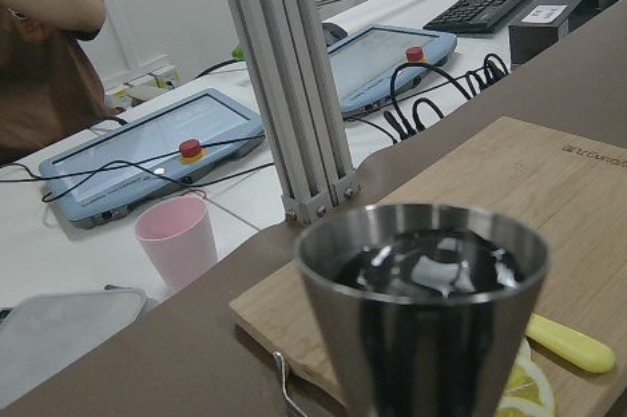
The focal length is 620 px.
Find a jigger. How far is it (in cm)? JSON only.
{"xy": [421, 324], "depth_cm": 9.8}
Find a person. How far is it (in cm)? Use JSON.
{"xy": [7, 38], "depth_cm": 124.2}
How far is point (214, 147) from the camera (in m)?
0.870
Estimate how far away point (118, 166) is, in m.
0.881
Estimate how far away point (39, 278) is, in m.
0.725
